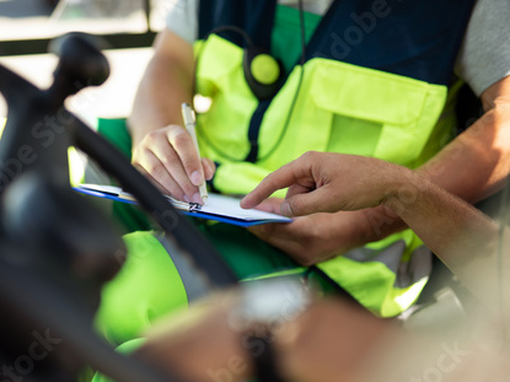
### The point at 483,264 — depth?
1.28 metres

### What's the length of the vector from the point at 352,241 to the clipboard at 202,211?
0.27 metres

### What's the camera's distance to the clipboard?
1.29 metres

### I'd like the distance from the camera to the pen.
1.46 metres

### Is the point at 352,241 farther from the camera than the point at 71,226, or is it the other way around?
The point at 352,241

### depth from camera for the point at 423,26
1.46 metres

